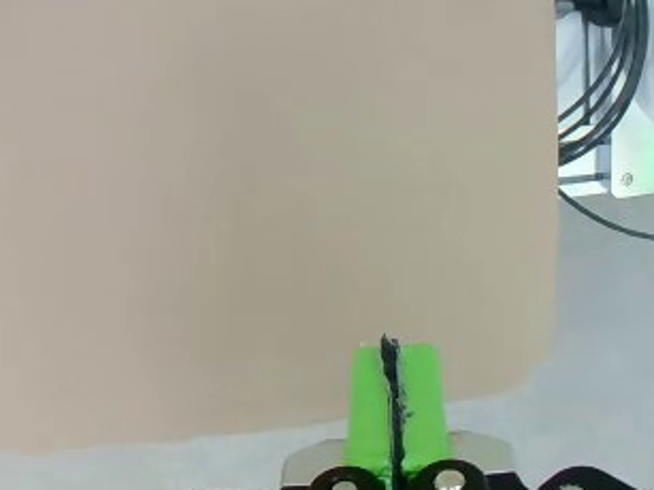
Which object, the point at (69, 105) or the point at (194, 469), has more distance to the camera? point at (194, 469)
What is the true 3D distance from the point at (299, 101) to the point at (69, 105) in inches? Just the number. 5.0
More than 30 in between the camera and the point at (299, 101)? Nope
How far back from the lens is the point at (33, 9) in inches? Just the number. 14.8
